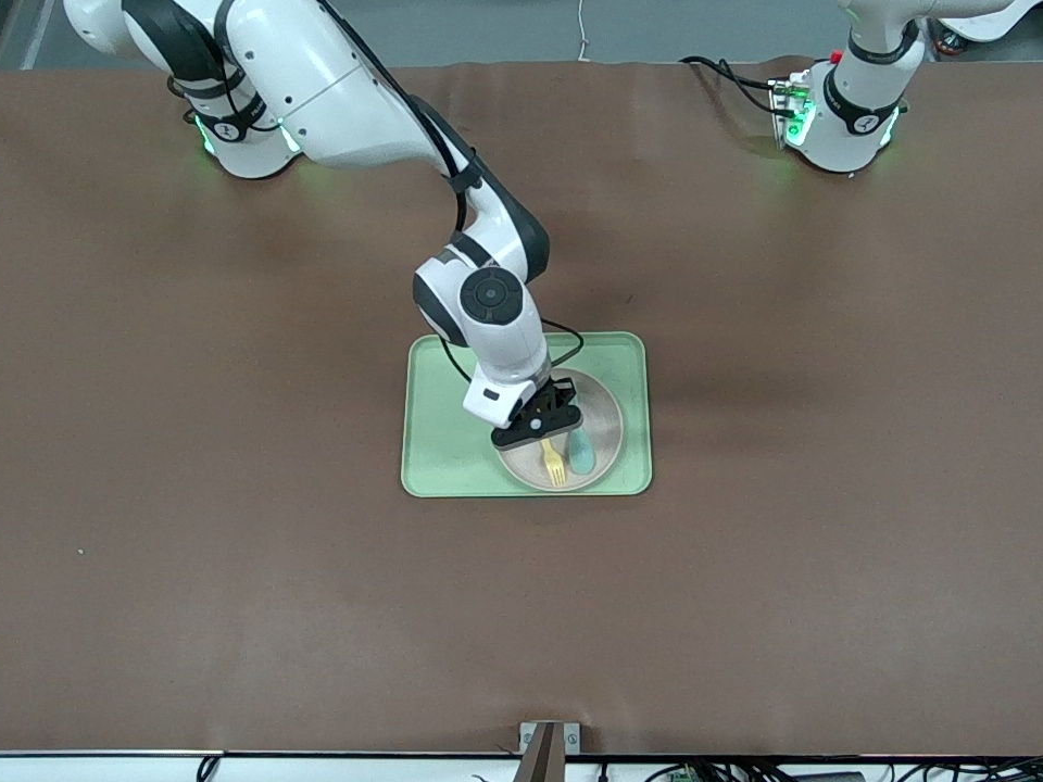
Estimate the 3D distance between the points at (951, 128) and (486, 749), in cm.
132.0
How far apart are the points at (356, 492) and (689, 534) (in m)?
0.506
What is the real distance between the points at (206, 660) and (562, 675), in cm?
50.1
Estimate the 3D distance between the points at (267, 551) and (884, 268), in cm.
109.6
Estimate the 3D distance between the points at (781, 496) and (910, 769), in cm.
39.0
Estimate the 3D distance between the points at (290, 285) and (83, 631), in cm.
60.9
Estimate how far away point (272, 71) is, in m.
0.681
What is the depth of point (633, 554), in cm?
105.3
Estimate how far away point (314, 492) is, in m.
1.098
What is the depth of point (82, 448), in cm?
112.7
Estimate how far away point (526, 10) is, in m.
2.542
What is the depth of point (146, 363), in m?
1.180
